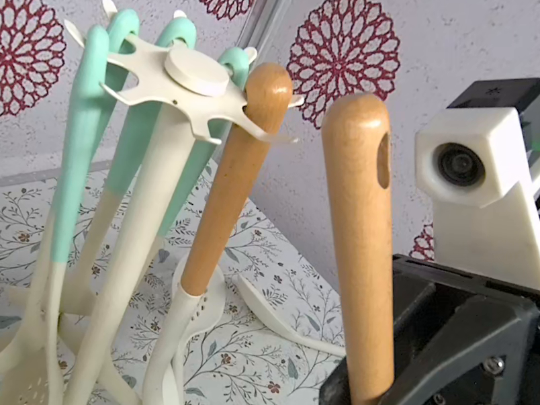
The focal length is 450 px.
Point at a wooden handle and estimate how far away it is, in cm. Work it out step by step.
Position in the image: (358, 245)
Edge pixels: (352, 94), (381, 396)
Span in the image = √((381 − 352)² + (396 − 94)²) = 303 px
Physical span ≈ 10.0 cm
Distance = focal length × physical span / span in the image = 450 × 10.0 / 303 = 14.9 cm
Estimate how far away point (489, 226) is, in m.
0.190
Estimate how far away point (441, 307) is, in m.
0.197
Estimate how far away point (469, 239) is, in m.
0.201
